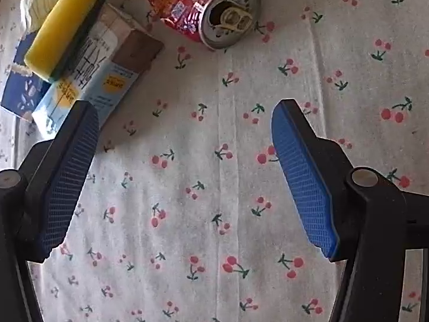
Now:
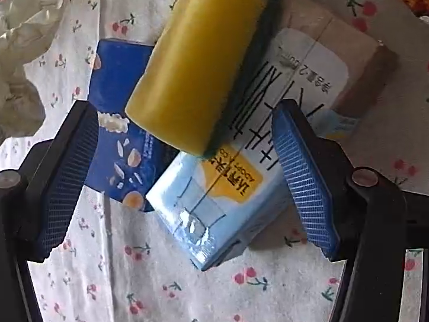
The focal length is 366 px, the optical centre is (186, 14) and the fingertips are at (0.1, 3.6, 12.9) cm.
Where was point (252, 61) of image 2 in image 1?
[81, 36]
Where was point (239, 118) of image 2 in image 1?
[73, 65]
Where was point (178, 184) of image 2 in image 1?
[46, 102]
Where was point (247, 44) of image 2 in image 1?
[77, 27]
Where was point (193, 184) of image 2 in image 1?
[52, 101]
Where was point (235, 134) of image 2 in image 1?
[71, 72]
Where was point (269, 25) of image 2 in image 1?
[91, 19]
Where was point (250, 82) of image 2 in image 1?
[80, 47]
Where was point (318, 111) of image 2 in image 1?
[103, 61]
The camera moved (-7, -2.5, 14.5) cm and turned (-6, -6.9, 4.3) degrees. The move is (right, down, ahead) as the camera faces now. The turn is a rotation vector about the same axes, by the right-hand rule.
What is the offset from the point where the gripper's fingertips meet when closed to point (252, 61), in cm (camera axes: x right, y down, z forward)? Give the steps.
In image 1: (81, 36)
Lens distortion: small
With the camera's turn undone = (81, 36) rotated by (6, 6.9, -4.3) degrees = (128, 4)
Shift in x = 128 - 252 = -124 px
Pixels from centre = 128 - 186 = -58 px
Depth = (focal length * move right - pixels from centre * move ahead) / shift = (366 * (-7) - (-58) * 14.5) / (-124) = (-2562 - (-841)) / (-124) = -1721 / (-124) = 13.9 cm
Right of the camera = (x - centre x) * depth / focal length = (252 - 186) * 13.9 / 366 = 2.5 cm
Down from the camera = (y - centre y) * depth / focal length = (61 - 14) * 13.9 / 366 = 1.8 cm
From the fingertips = (right, down, depth) - fingertips = (2.5, 1.8, 13.9) - (0.1, 3.6, 12.9) = (2.4, -1.8, 1.0) cm
Between the fingers? maybe
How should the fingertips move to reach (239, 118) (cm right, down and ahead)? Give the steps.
In image 1: (73, 65)
Lens distortion: small
With the camera's turn undone = (73, 65) rotated by (6, 6.9, -4.3) degrees = (123, 32)
Shift in x = 123 - 239 = -116 px
Pixels from centre = 123 - 186 = -63 px
Depth = (focal length * move right - pixels from centre * move ahead) / shift = (366 * (-7) - (-63) * 14.5) / (-116) = (-2562 - (-913.5)) / (-116) = -1648.5 / (-116) = 14.2 cm
Right of the camera ≈ 2.1 cm
Down from the camera ≈ 4.2 cm
From the fingertips = (right, down, depth) - fingertips = (2.1, 4.2, 14.2) - (0.1, 3.6, 12.9) = (2.0, 0.6, 1.3) cm
Between the fingers? maybe
